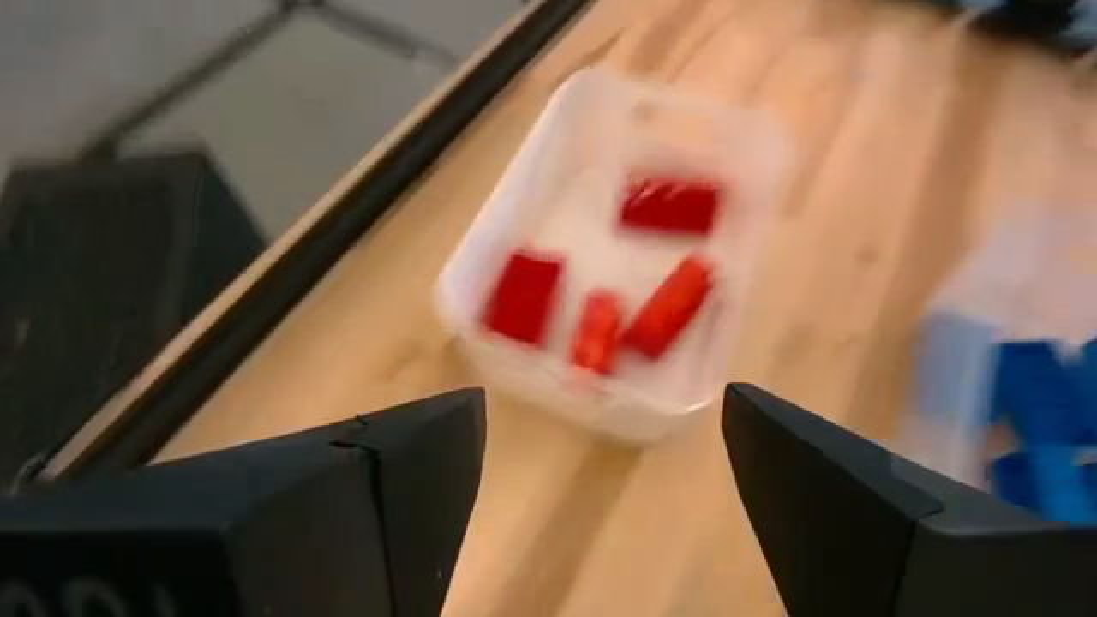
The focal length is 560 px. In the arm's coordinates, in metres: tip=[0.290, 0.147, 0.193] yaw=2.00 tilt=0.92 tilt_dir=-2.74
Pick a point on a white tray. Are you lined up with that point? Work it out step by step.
White tray: at (480, 257)
Going straight down, the gripper lands at: (558, 569)
Gap right in the image ≈ -0.047 m
Gap up in the image ≈ 0.152 m
Image right, in the arm's axes = (cos(yaw), sin(yaw)) = (cos(2.00), sin(2.00)) = (-0.416, 0.909)
Image up, in the arm's axes = (-sin(yaw), cos(yaw)) = (-0.909, -0.416)
Move = gap right * image right + gap up * image up = -0.047 * (-0.416, 0.909) + 0.152 * (-0.909, -0.416) = (-0.119, -0.106) m
Target = tip + move = (0.290, 0.147) + (-0.119, -0.106) = (0.171, 0.041) m
Distance to move = sqrt((-0.119)^2 + (-0.106)^2) = 0.159 m
Lined up (within 0.02 m)? 0.159 >= 0.02, so no
